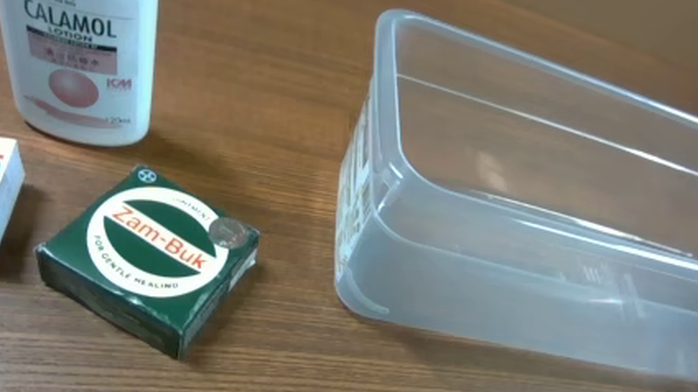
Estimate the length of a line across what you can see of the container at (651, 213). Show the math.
Actual size ≈ 15.3 cm
Edges: (594, 361), (659, 104)
Size in the image = sqrt((659 - 594)^2 + (361 - 104)^2) = 265 px
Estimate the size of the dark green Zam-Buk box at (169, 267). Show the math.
Actual size ≈ 6.6 cm
Edges: (80, 216), (223, 299)
Size in the image = sqrt((223 - 80)^2 + (299 - 216)^2) = 165 px
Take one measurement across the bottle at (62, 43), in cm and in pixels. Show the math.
Actual size ≈ 6.2 cm
Edges: (4, 43), (153, 43)
Size in the image = 153 - 4 = 149 px
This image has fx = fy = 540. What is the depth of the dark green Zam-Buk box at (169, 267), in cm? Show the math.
Distance = focal length * actual size / size in the image = 540 * 6.6 / 165 = 21.6 cm
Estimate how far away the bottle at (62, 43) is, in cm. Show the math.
Distance = focal length * actual size / size in the image = 540 * 6.2 / 149 = 22.5 cm
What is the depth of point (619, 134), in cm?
32.3
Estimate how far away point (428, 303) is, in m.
0.253
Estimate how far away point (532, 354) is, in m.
0.292
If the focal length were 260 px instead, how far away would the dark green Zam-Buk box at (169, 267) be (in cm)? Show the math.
Distance = focal length * actual size / size in the image = 260 * 6.6 / 165 = 10.4 cm
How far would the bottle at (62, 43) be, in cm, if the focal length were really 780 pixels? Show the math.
Distance = focal length * actual size / size in the image = 780 * 6.2 / 149 = 32.5 cm
